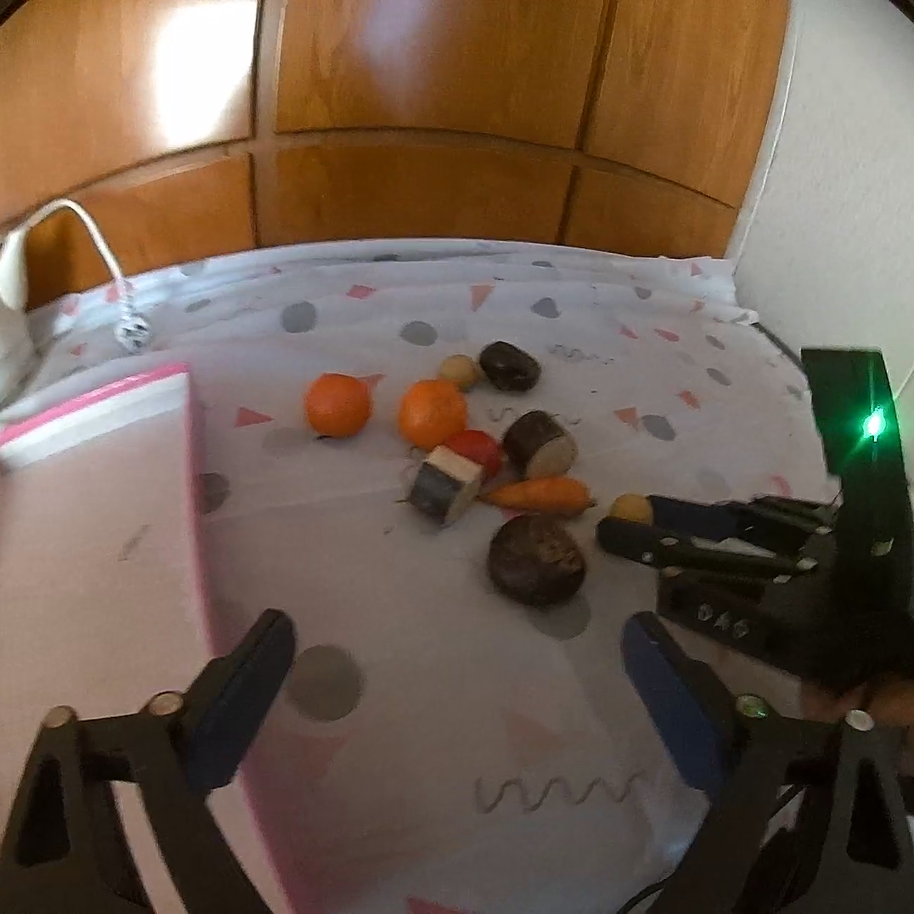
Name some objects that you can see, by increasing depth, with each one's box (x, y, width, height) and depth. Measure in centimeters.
1. dark brown round vegetable: [487, 515, 99, 92]; 17.7 cm
2. orange carrot: [482, 476, 112, 41]; 21.6 cm
3. dark brown cylindrical chunk: [502, 411, 76, 68]; 22.0 cm
4. red tomato: [444, 430, 59, 49]; 22.2 cm
5. orange fruit: [304, 373, 69, 65]; 22.4 cm
6. orange fruit: [398, 379, 70, 72]; 22.8 cm
7. dark brown round vegetable: [479, 341, 62, 51]; 28.3 cm

